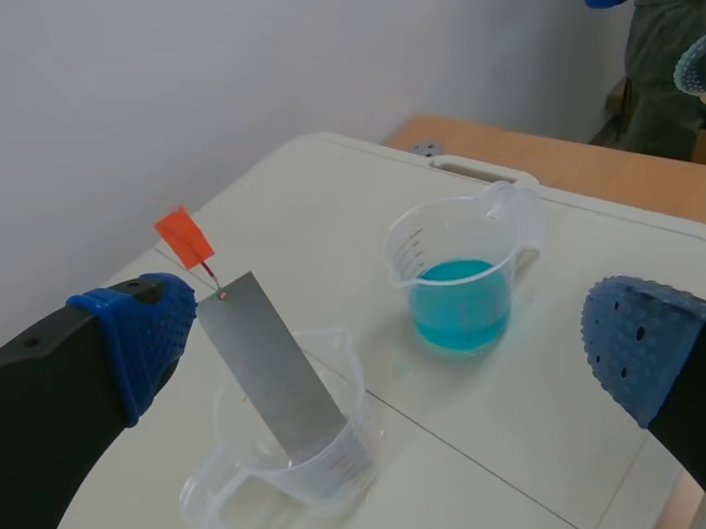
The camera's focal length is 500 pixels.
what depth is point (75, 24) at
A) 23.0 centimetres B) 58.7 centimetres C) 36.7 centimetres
B
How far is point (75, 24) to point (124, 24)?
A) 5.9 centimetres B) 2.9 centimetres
A
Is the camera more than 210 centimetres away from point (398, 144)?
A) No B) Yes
A
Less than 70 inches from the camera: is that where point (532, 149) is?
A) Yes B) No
A
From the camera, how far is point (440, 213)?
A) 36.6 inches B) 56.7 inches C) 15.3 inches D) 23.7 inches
C
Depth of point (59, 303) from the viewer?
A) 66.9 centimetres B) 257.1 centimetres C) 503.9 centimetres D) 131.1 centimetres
A
